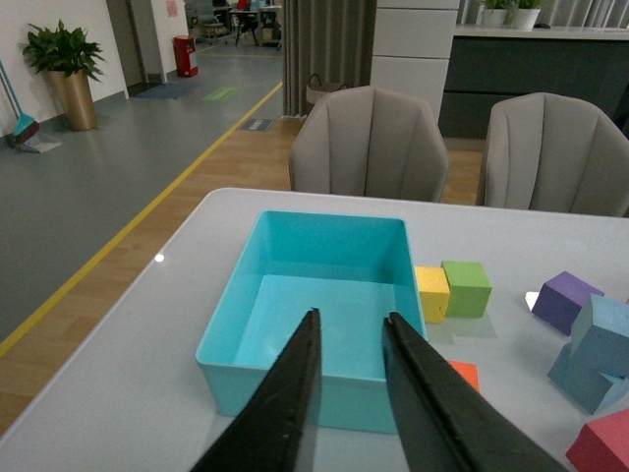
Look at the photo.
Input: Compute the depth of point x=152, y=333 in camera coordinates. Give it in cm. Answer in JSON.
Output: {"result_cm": 55.6}
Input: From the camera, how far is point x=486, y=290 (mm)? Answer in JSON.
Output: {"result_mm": 554}
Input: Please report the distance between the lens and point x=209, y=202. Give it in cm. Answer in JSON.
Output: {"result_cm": 92.4}
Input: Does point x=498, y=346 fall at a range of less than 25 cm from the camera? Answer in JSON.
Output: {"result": false}
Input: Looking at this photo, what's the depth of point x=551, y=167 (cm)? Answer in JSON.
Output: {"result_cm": 99.6}
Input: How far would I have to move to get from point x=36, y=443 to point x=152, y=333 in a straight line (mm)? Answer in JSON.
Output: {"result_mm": 176}
